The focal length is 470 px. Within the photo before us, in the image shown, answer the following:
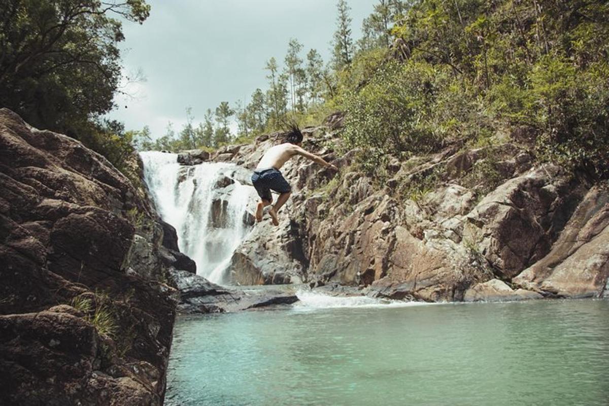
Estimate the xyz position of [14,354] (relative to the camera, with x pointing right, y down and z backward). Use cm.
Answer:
(-207, 108, -334)

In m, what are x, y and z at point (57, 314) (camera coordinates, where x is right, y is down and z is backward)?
(-1.91, 0.86, -3.62)

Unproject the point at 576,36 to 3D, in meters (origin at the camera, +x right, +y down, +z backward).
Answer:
(15.29, -9.36, -26.36)

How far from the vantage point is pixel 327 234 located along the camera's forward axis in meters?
26.9

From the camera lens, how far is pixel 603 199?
18.5 meters

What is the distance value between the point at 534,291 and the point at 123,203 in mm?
15165

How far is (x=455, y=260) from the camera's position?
60.7 ft

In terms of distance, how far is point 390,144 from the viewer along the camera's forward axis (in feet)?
93.7

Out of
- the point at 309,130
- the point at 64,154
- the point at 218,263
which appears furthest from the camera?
the point at 309,130

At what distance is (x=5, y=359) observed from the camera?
10.8ft

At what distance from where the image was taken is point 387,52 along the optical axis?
1694 inches

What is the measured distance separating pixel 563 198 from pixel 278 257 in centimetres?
1654

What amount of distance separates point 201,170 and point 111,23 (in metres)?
19.3

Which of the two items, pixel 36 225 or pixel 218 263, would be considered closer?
pixel 36 225

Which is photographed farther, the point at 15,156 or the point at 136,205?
the point at 136,205

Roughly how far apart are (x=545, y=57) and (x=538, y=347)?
22.8 meters

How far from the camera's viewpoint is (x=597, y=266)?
15844 mm

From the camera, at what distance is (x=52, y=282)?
13.4ft

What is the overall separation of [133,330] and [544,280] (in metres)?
16.3

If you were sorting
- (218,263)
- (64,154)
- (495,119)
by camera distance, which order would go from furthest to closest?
1. (218,263)
2. (495,119)
3. (64,154)

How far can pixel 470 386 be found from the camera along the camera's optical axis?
18.3 ft

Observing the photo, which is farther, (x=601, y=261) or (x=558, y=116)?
(x=558, y=116)

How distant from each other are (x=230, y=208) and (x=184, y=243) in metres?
4.27
